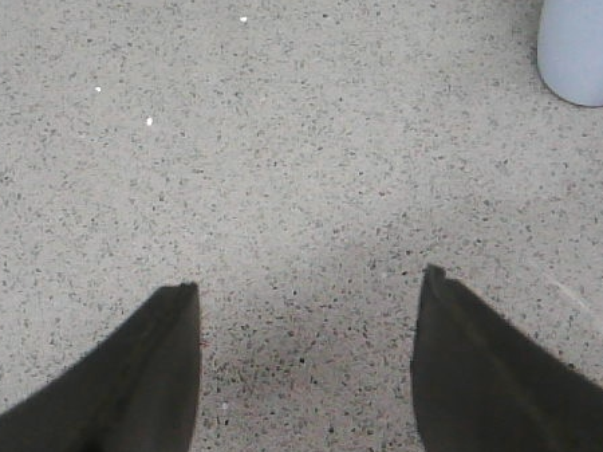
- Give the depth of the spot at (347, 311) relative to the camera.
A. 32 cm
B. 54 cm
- A
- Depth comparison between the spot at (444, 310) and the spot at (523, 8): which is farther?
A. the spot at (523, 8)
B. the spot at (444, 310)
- A
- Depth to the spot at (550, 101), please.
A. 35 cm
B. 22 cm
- A
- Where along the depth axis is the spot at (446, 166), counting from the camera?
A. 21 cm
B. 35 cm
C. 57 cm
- B
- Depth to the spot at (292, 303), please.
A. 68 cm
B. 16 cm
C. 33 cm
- C
